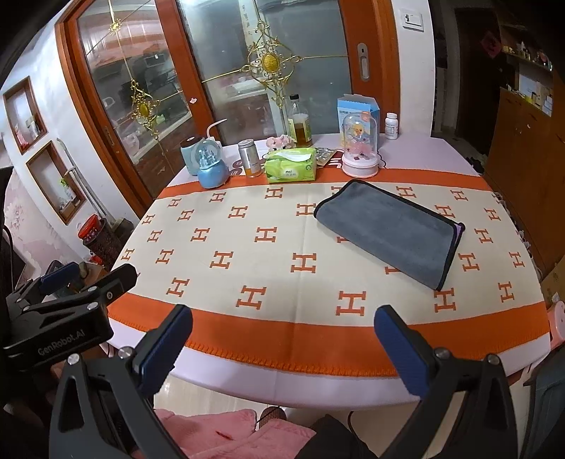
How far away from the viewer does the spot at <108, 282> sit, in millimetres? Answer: 108 mm.
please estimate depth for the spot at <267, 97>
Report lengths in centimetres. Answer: 75.5 cm.
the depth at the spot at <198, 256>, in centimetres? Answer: 46.9 cm.
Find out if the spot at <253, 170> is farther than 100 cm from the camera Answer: Nope.
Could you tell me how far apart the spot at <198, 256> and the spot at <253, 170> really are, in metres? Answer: 0.317 m.
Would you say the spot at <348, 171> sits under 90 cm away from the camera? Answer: Yep.
